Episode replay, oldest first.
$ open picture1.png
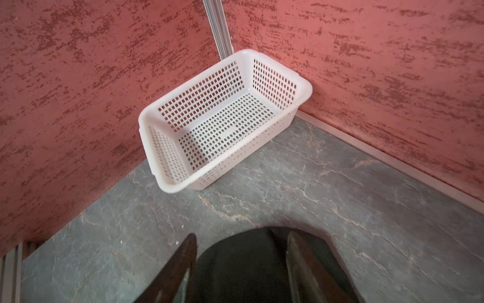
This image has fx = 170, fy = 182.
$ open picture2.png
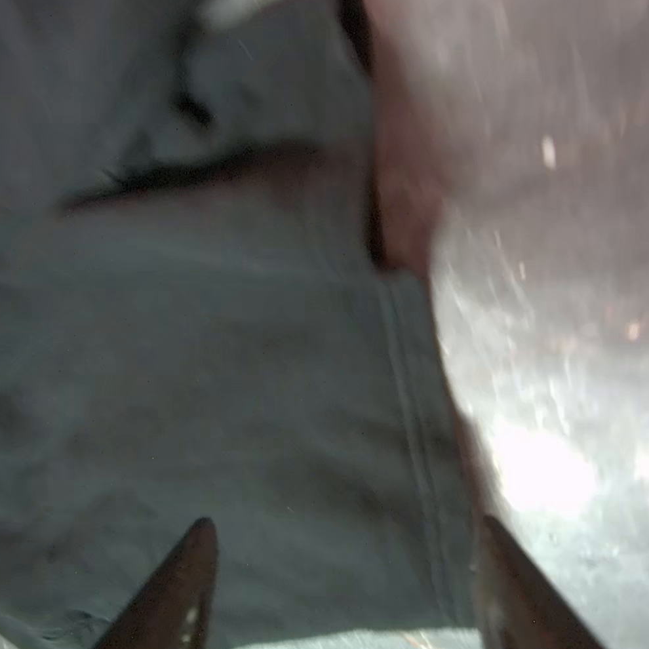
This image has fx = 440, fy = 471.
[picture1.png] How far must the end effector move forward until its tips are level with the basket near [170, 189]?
approximately 6.4 inches
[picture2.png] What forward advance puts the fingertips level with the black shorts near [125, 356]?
approximately 5.0 inches
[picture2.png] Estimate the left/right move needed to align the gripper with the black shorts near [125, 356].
left 4.2 inches
